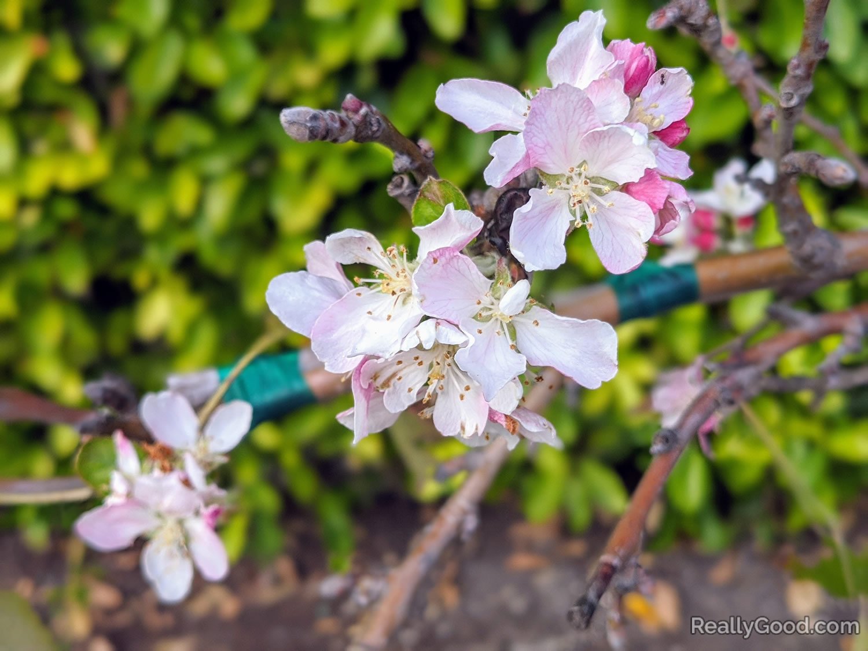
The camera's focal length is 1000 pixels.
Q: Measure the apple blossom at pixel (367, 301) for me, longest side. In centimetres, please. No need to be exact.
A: 4cm.
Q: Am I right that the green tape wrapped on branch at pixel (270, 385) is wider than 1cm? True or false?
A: True.
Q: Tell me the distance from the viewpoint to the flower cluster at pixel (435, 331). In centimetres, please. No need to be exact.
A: 17cm.
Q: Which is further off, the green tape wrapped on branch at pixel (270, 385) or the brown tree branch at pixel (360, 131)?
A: The green tape wrapped on branch.
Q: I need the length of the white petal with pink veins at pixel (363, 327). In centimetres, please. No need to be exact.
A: 2cm.
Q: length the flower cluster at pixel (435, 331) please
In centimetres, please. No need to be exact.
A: 7cm.
